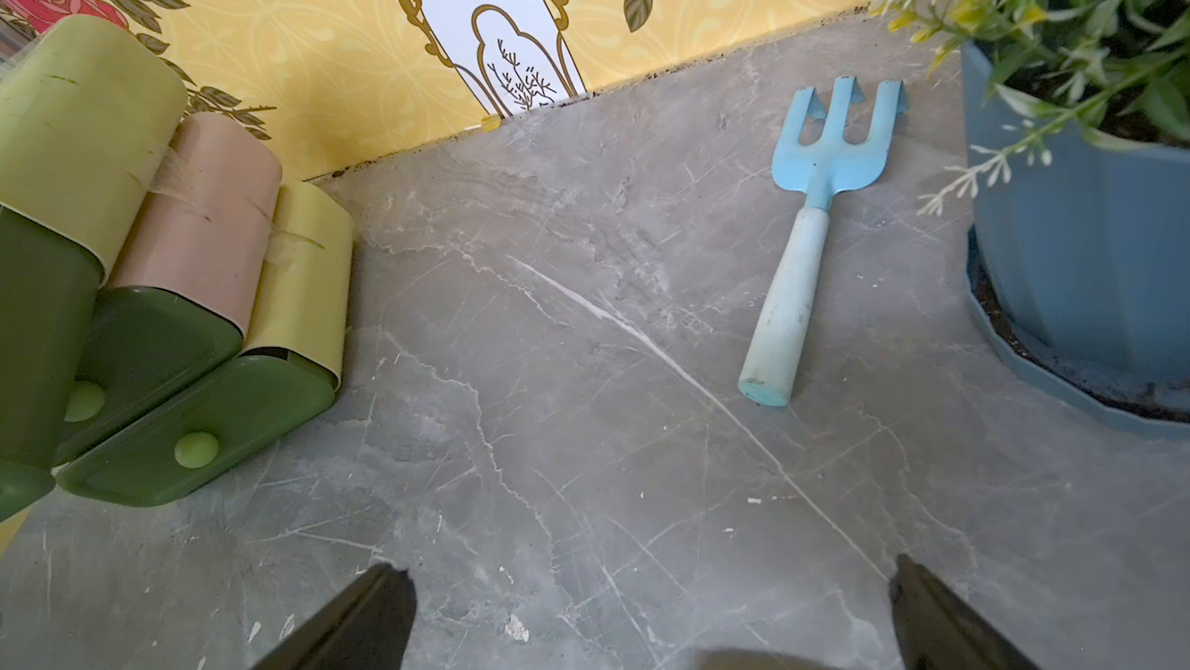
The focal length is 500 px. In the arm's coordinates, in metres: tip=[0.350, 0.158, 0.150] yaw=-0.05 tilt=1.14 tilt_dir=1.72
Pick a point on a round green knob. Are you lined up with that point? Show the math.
Round green knob: at (197, 449)
Where the gripper would land, going straight down: (780, 651)
Offset right in the picture ≈ -0.393 m
Offset up in the picture ≈ 0.121 m
Picture right, in the arm's axes = (cos(yaw), sin(yaw)) = (cos(-0.05), sin(-0.05)) = (0.999, -0.050)
Picture up, in the arm's axes = (-sin(yaw), cos(yaw)) = (0.050, 0.999)
Move = offset right * picture right + offset up * picture up = -0.393 * (0.999, -0.050) + 0.121 * (0.050, 0.999) = (-0.387, 0.141) m
New position = tip + move = (0.350, 0.158) + (-0.387, 0.141) = (-0.037, 0.299) m
Length of the move = sqrt((-0.387)^2 + 0.141^2) = 0.412 m
Lined up (within 0.02 m)? 0.412 >= 0.02, so no
